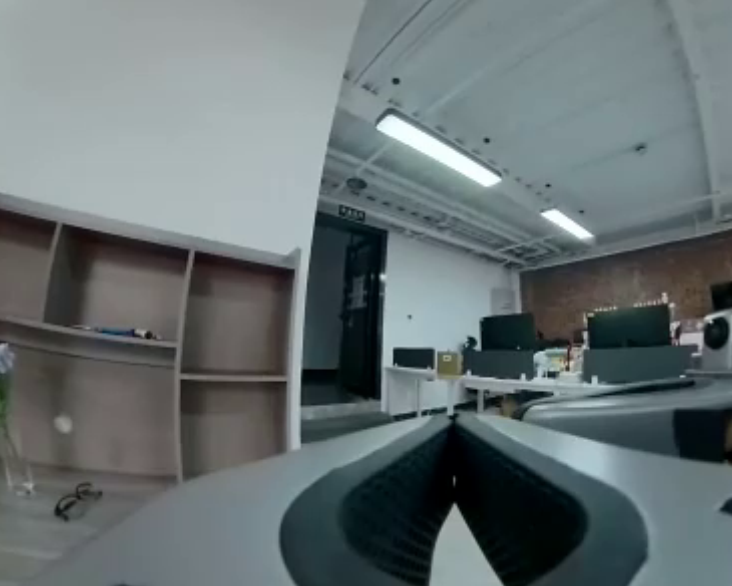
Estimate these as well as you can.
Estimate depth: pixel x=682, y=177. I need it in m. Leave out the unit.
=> 2.03
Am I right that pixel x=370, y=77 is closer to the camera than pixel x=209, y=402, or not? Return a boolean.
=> False
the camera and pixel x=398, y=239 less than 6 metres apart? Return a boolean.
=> True
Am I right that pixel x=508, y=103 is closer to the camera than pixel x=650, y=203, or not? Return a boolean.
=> True
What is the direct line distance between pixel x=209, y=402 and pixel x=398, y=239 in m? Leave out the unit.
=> 3.75
